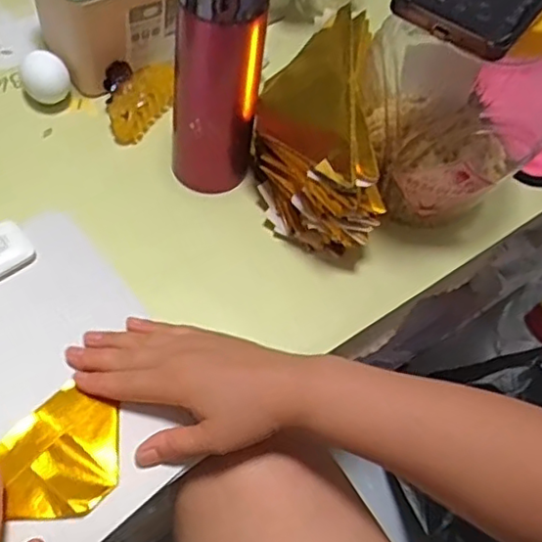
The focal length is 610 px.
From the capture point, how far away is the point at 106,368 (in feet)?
1.394

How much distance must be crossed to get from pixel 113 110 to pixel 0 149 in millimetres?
110

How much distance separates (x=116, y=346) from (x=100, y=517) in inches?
4.69

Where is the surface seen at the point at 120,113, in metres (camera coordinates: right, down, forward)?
(-0.137, -0.141, 0.565)

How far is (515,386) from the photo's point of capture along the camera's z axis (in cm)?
83.2

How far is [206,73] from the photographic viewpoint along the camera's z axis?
467mm

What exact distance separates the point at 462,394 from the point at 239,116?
0.889ft

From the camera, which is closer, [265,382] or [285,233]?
[265,382]

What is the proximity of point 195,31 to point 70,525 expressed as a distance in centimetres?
34.4

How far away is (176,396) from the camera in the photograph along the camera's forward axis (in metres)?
0.399

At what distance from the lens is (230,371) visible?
1.330ft

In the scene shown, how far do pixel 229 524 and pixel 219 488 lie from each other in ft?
0.085

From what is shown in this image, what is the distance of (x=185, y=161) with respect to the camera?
1.766 ft

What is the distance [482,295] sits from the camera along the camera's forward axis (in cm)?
93.9

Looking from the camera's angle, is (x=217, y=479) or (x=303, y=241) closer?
(x=217, y=479)

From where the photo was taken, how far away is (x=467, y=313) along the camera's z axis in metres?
0.963

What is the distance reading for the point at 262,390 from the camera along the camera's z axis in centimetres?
39.7

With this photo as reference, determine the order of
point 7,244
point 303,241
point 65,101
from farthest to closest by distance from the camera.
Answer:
1. point 65,101
2. point 303,241
3. point 7,244

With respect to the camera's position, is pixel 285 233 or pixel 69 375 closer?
pixel 69 375

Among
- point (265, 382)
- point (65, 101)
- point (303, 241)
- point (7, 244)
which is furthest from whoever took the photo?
point (65, 101)

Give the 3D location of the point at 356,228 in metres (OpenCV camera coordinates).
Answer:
(0.065, -0.031, 0.495)

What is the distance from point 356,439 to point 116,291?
225 millimetres

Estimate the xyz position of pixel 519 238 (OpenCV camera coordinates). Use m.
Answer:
(0.356, -0.043, 0.956)
